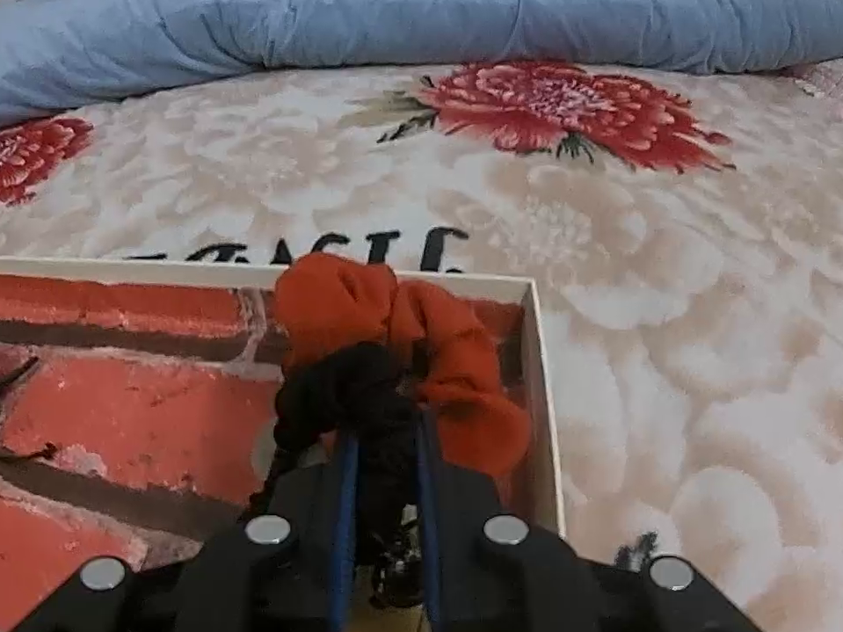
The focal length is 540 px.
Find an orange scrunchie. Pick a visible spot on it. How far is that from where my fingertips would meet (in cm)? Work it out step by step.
Where the fingertips would meet: at (387, 434), depth ~ 12.9 cm
Orange scrunchie: at (330, 301), depth ~ 17.2 cm
Ahead = object depth - fingertip depth = 17.2 - 12.9 = 4.3 cm
Right of the fingertips ~ -1.8 cm
Down from the fingertips ~ -3.1 cm
Distance = sqrt(ahead**2 + right**2 + down**2) = sqrt(4.3**2 + (-1.8)**2 + (-3.1)**2) = 5.6 cm
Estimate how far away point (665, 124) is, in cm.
39.9
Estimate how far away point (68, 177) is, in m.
0.400
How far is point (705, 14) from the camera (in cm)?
47.9
